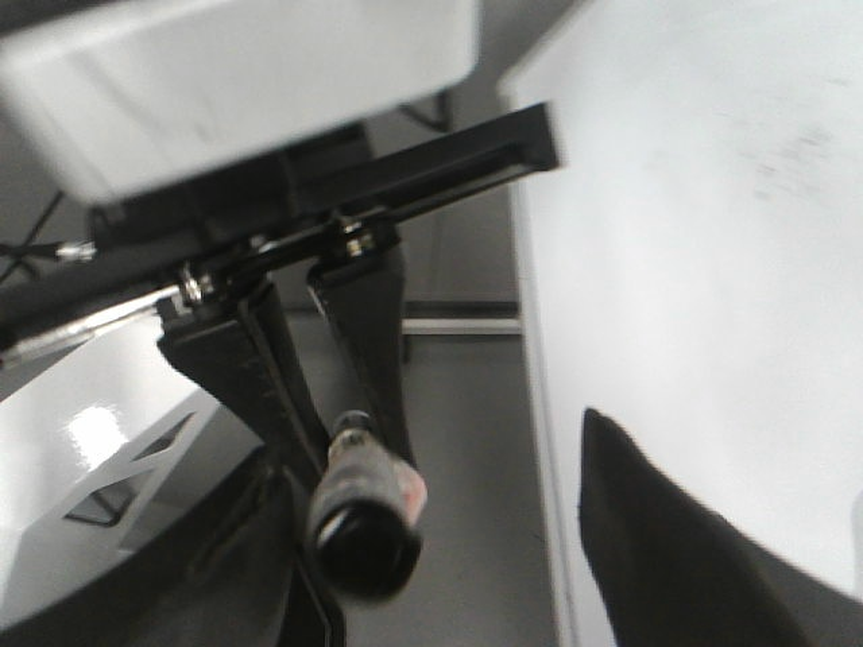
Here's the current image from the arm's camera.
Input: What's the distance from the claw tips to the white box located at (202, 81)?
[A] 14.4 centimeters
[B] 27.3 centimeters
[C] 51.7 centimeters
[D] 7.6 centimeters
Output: [D]
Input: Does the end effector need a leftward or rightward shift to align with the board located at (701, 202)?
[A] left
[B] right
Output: [B]
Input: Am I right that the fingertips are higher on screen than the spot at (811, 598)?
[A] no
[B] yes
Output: [B]
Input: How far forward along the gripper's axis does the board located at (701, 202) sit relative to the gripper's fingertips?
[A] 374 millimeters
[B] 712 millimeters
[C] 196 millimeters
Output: [A]
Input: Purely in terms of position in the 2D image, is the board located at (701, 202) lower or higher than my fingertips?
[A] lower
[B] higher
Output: [B]
